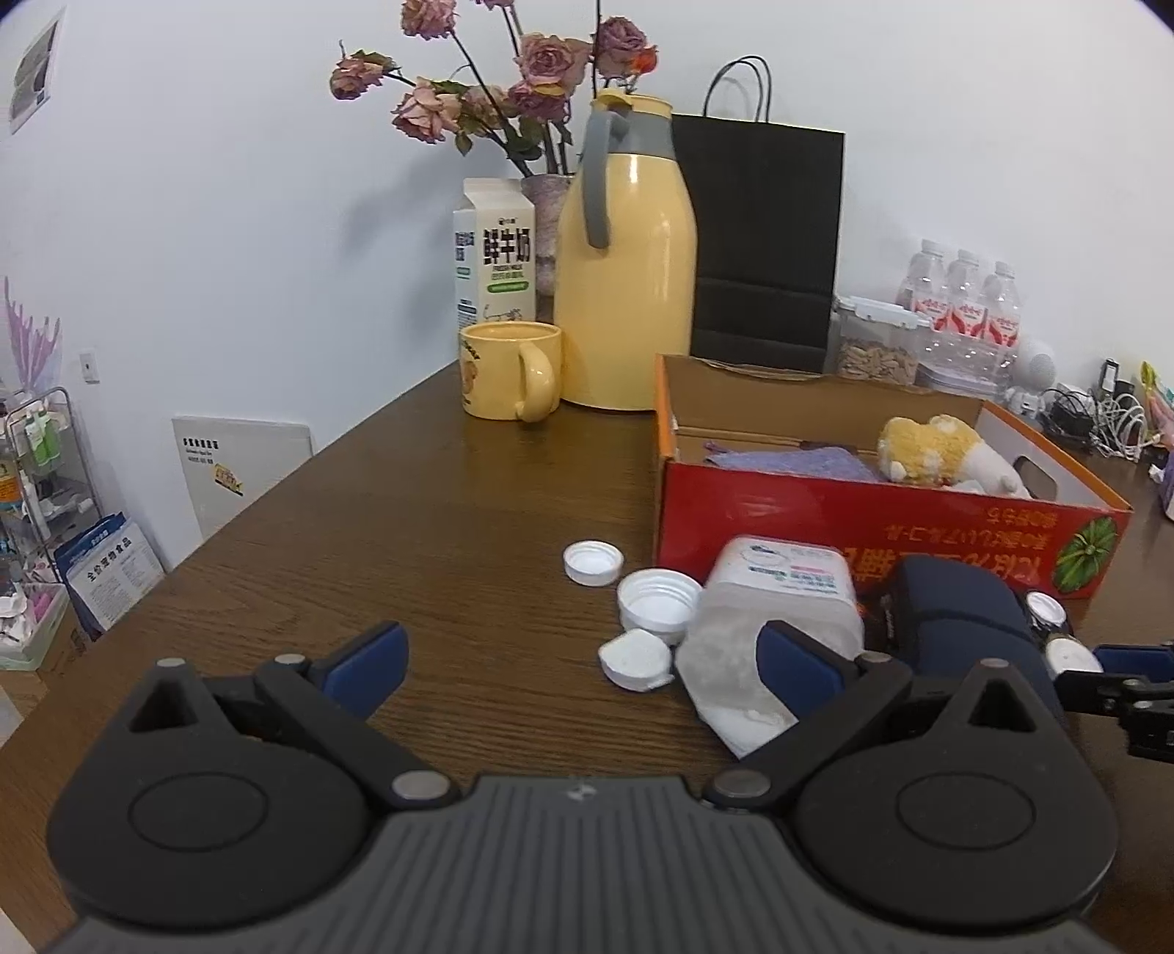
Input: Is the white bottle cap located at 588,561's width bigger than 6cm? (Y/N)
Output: N
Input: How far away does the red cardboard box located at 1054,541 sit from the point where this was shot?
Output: 23.8cm, roughly.
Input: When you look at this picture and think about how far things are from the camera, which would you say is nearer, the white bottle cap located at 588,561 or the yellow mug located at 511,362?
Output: the white bottle cap
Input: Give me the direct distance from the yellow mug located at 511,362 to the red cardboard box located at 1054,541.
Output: They're about 43.8cm apart.
